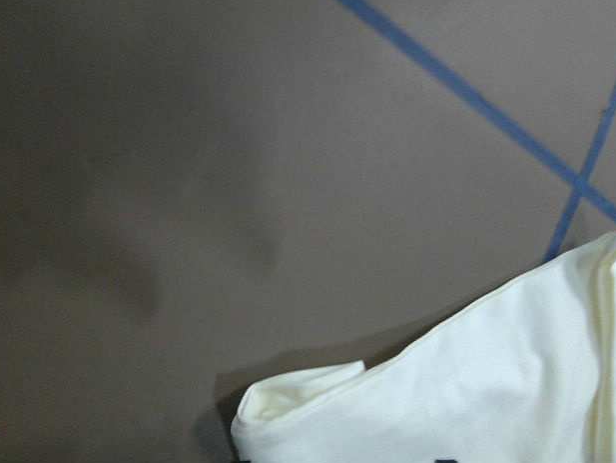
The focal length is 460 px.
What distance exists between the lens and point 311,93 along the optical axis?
22.1cm

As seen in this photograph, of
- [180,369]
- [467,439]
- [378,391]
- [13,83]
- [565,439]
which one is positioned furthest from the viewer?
[565,439]

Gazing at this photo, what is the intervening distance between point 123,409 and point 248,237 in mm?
93

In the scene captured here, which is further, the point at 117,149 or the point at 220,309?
the point at 220,309

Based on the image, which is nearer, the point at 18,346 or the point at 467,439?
the point at 18,346

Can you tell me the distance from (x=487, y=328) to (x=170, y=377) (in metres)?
0.181

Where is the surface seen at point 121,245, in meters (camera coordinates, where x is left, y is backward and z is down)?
(0.079, -0.197, 0.006)

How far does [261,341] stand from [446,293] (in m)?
0.111

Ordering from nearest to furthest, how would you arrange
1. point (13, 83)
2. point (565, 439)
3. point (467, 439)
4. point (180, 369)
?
1. point (13, 83)
2. point (180, 369)
3. point (467, 439)
4. point (565, 439)

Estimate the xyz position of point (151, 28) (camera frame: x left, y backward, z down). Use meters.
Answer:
(0.065, -0.193, -0.084)

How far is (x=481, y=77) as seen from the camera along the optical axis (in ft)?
0.848

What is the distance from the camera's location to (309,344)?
0.235m

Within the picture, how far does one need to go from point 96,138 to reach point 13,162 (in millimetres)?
31

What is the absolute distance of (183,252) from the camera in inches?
8.13

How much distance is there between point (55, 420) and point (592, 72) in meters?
0.352

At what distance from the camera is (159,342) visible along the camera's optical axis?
206mm

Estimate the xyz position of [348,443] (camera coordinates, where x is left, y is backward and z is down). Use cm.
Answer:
(-2.1, -23.4, 10.7)

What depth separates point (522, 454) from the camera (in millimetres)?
288

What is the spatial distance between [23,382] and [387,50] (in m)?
0.222

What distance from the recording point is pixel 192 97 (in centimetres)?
20.2

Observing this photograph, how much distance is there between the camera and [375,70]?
9.14 inches

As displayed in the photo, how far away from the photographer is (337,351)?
241 millimetres

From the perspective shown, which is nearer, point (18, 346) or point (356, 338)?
point (18, 346)
